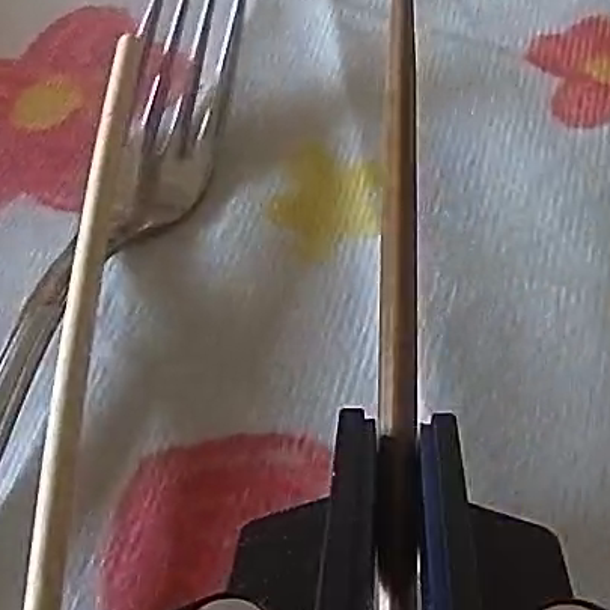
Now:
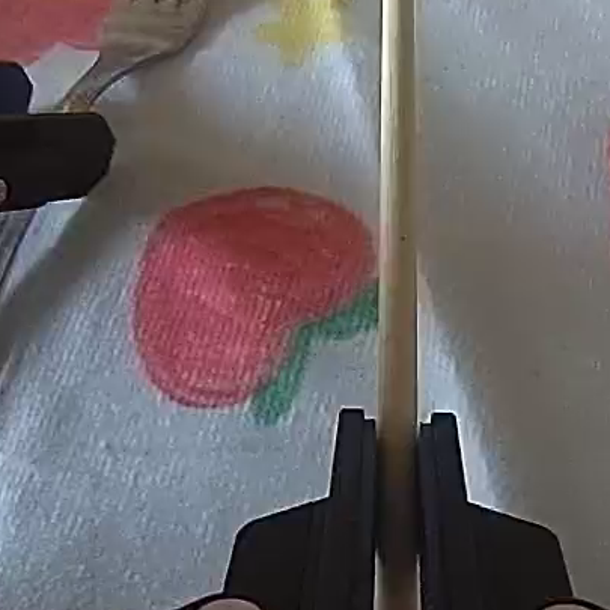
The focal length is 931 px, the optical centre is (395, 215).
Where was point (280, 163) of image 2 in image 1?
[296, 400]
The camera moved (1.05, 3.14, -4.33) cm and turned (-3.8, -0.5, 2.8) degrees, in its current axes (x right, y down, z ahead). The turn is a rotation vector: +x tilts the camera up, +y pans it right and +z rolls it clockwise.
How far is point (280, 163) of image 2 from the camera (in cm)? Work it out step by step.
Same point in image 1: (296, 400)
Lens distortion: small
Corrected for the turn = (296, 400) rotated by (3.8, 0.5, -2.8) degrees = (313, 341)
Disparity in y = 341 - 163 = 178 px
Pixels from centre = 341 - 215 = 126 px
Depth = (focal length · move down - pixels from centre · move ahead) / disparity = (931 · 3.14 - 126 · (-4.33)) / 178 = (2923.34 - (-545.58)) / 178 = 3468.92 / 178 = 19.5 cm
